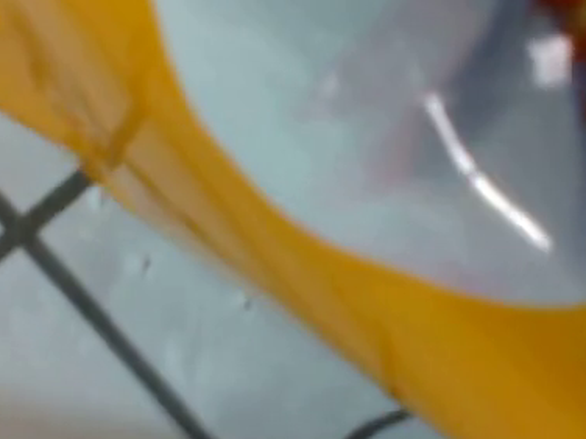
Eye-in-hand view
1. how far away is the point at (103, 424) from the point at (228, 351)
Options: 2 centimetres | 14 centimetres | 7 centimetres | 4 centimetres
2 centimetres
2. Not the pixel distance, the real one: how far is the point at (290, 321) from the point at (8, 394)?
Options: 4 centimetres | 7 centimetres
4 centimetres
3. What depth would a depth sensor at the camera report for the point at (8, 394)?
Options: 11 centimetres | 7 centimetres
11 centimetres
4. Tell me how far into the scene the point at (290, 321) sits, measured from the camera.
Options: 6 centimetres | 12 centimetres
12 centimetres
5. Is the camera more than 23 centimetres away from the point at (204, 410)?
Options: Yes | No
No
6. what depth is the point at (103, 424) at
Options: 11 centimetres | 21 centimetres
11 centimetres
7. Can you tell how far the point at (228, 351) is from the camera?
Options: 28 centimetres | 12 centimetres | 18 centimetres | 8 centimetres
12 centimetres
